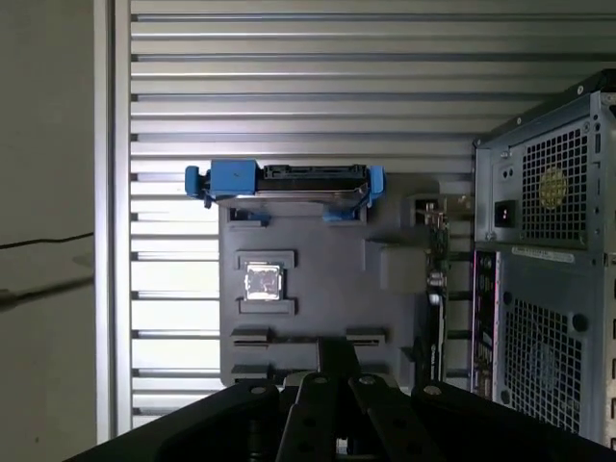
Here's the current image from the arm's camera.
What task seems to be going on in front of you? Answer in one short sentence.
Computer parts are being assembled into or removed from a desktop PC.
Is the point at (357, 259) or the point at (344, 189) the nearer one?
point at (344, 189)
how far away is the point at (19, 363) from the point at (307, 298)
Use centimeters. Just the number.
128.0
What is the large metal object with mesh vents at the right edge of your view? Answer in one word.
Computer
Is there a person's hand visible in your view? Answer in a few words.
No, there isn't.
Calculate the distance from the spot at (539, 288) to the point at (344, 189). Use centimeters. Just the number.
16.1
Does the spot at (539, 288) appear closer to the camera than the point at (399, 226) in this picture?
Yes.
